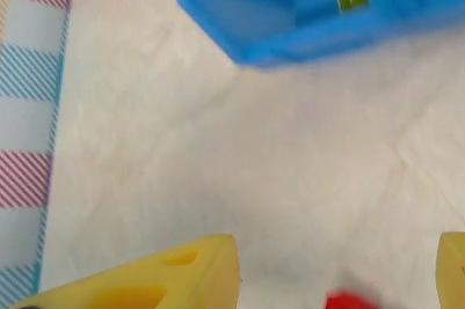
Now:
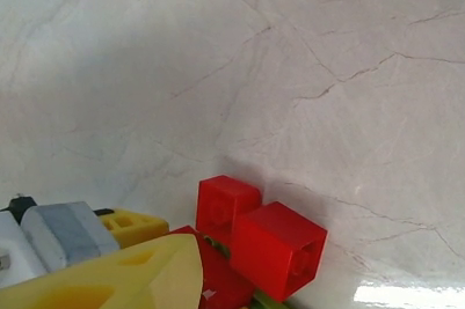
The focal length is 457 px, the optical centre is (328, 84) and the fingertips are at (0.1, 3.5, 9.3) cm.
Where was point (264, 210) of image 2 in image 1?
out of view
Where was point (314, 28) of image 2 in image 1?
[448, 176]
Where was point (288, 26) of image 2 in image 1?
[422, 169]
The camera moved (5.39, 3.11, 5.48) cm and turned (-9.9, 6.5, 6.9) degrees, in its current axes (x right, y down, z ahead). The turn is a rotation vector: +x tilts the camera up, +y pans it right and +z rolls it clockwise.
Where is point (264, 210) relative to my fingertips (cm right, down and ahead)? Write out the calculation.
In image 1: out of view, so can't triangulate
Depth by eye ~ 25.6 cm
Right of the camera = (x - centre x) * depth / focal length = (264 - 328) * 25.6 / 457 = -3.6 cm
Down from the camera = (y - centre y) * depth / focal length = (210 - 84) * 25.6 / 457 = 7.1 cm
Offset = (right, down, depth) - fingertips = (-3.6, 7.1, 25.6) - (0.1, 3.5, 9.3) = (-3.7, 3.6, 16.3) cm
Would closing now pinch that exact spot? no
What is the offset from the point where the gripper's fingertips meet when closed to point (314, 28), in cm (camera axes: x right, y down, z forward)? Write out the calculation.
In image 1: (448, 176)
Lens distortion: small
With the camera's turn undone = (448, 176) rotated by (9.9, -6.5, -6.9) degrees = (397, 83)
Disparity in x = 397 - 314 = 83 px
Pixels from centre = 397 - 328 = 69 px
Depth = (focal length * move right - pixels from centre * move ahead) / disparity = (457 * 5.39 - 69 * 5.48) / 83 = (2463.23 - 378.12) / 83 = 2085.11 / 83 = 25.1 cm
Right of the camera = (x - centre x) * depth / focal length = (314 - 328) * 25.1 / 457 = -0.8 cm
Down from the camera = (y - centre y) * depth / focal length = (28 - 84) * 25.1 / 457 = -3.1 cm
Offset = (right, down, depth) - fingertips = (-0.8, -3.1, 25.1) - (0.1, 3.5, 9.3) = (-0.9, -6.6, 15.8) cm
Would closing now pinch that exact spot? no
